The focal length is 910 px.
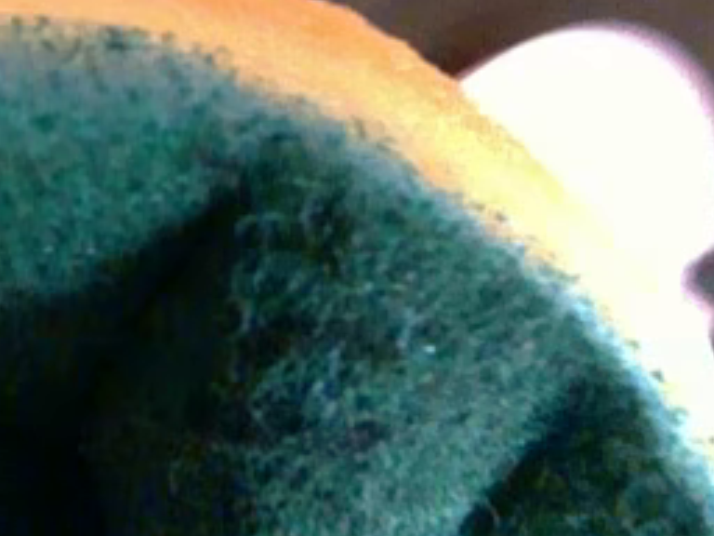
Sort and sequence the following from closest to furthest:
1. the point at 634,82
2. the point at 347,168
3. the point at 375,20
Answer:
the point at 347,168 → the point at 375,20 → the point at 634,82

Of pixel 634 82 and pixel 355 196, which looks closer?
pixel 355 196

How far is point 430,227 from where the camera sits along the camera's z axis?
0.065 meters

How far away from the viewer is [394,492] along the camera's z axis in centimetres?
7.1

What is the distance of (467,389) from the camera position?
70 millimetres

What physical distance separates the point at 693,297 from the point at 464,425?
1.115 feet

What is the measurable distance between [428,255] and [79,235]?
25 millimetres

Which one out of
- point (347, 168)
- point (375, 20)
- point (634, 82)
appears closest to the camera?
point (347, 168)

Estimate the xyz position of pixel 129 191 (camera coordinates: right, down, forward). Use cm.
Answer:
(-1.7, -0.6, 6.4)

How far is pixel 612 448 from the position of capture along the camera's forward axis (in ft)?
0.245

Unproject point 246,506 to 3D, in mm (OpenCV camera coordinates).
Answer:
(-8, 17, 66)

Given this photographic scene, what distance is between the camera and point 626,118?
345 mm

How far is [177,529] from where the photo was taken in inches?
2.66

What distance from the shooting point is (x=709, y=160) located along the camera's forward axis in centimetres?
38.0

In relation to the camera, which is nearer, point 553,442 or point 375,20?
point 553,442

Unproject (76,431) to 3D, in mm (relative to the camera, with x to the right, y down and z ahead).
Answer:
(-24, 14, 77)

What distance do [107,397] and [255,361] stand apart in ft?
0.055

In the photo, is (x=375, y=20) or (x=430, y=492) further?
(x=375, y=20)

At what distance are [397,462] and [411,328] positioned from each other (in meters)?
0.011

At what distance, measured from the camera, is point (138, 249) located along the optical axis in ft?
0.221

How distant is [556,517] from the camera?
78 mm
